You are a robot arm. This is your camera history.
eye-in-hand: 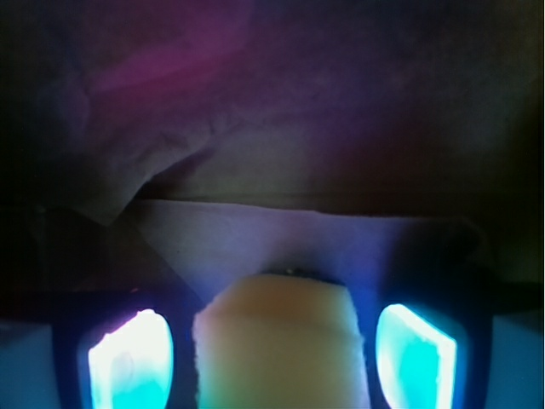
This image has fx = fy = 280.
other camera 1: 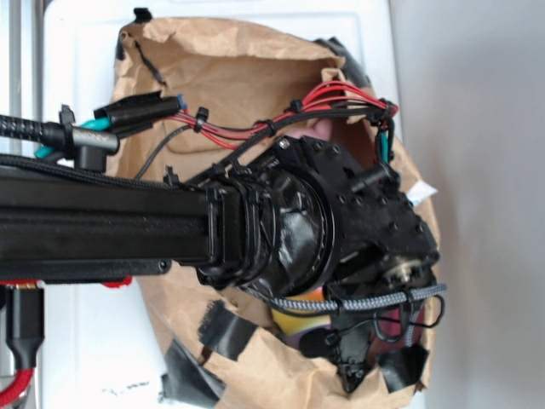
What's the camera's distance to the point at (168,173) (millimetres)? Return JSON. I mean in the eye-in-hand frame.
{"answer_mm": 97}

